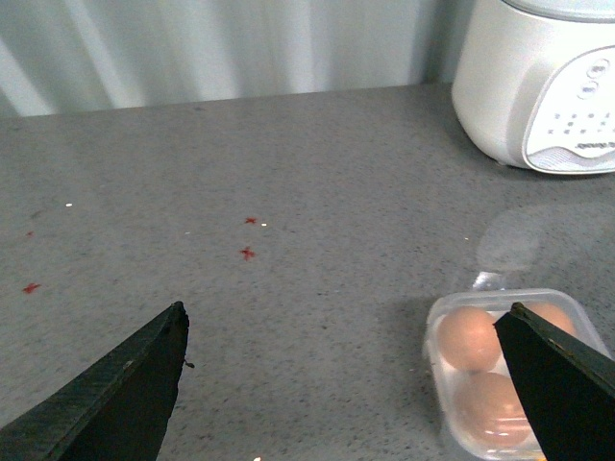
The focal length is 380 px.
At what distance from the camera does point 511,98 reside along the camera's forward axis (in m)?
0.38

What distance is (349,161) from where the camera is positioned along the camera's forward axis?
477 millimetres

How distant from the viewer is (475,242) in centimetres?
37.3

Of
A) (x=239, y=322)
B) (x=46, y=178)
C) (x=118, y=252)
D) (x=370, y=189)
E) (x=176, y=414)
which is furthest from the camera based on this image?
(x=46, y=178)

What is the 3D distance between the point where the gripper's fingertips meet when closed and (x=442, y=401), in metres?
0.17

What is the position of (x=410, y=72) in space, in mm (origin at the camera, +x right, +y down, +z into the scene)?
(164, -259, 603)

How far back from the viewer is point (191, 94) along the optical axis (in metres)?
0.61

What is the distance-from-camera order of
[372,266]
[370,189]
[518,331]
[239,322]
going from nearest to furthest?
[518,331] < [239,322] < [372,266] < [370,189]

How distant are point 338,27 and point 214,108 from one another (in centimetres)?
22.2

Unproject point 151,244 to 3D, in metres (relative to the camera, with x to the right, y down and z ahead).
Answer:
(-0.160, 0.009, 0.394)

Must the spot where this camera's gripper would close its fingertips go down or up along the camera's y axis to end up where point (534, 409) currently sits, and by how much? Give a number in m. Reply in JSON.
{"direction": "down", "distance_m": 0.019}

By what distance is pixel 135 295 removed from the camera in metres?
0.35

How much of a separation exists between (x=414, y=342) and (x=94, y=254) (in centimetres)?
32.0

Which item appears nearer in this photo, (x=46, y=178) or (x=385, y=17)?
(x=46, y=178)

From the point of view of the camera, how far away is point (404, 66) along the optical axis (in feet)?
1.96

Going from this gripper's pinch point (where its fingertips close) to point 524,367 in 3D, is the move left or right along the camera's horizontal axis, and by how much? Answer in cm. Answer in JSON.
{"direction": "right", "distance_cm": 4.2}

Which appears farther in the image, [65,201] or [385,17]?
[385,17]

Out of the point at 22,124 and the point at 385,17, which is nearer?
the point at 385,17

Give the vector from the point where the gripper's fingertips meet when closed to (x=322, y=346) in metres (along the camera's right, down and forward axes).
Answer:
(0.003, 0.065, 0.200)

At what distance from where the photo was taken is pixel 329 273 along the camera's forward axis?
1.162ft

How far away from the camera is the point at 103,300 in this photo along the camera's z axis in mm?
346

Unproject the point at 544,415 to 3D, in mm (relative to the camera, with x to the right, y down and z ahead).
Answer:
(53, 40, 84)

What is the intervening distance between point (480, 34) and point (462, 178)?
0.504 feet

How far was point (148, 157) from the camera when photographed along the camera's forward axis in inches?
20.18

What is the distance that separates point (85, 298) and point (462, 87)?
1.545 feet

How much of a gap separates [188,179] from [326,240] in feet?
0.66
